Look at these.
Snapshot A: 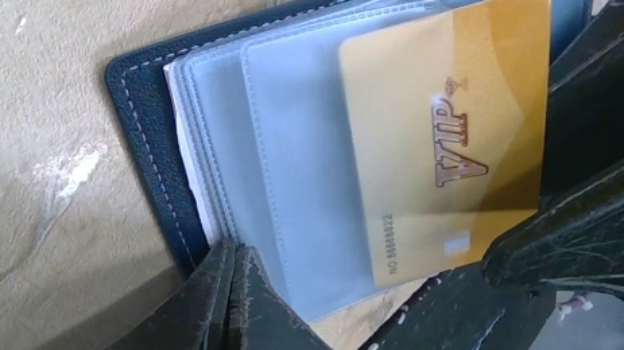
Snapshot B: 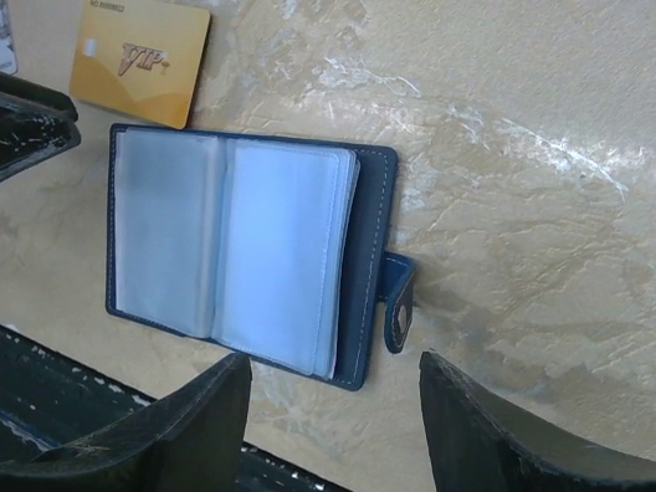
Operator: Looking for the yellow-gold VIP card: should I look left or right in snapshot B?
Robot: left
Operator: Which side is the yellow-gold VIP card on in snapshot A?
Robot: right
